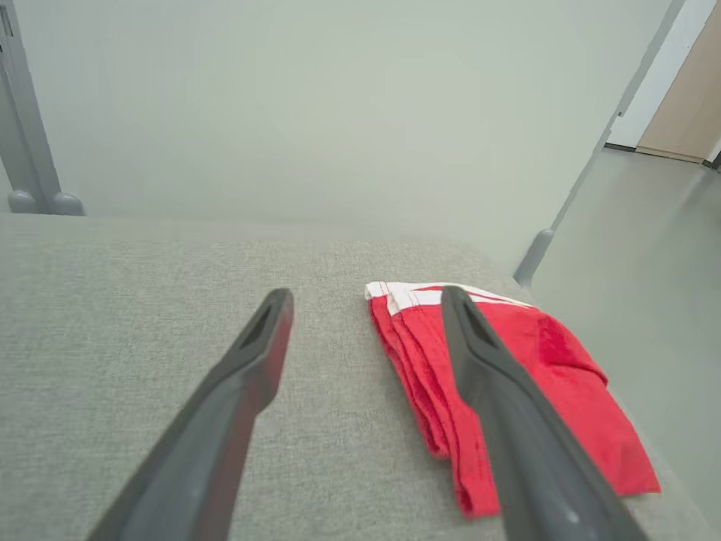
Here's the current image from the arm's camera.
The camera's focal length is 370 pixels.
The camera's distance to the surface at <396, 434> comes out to 8.7 in.
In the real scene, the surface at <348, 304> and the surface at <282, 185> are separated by 16.5 in, point to point.
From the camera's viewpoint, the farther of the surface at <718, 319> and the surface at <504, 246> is the surface at <718, 319>.
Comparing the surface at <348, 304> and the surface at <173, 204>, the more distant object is the surface at <173, 204>.
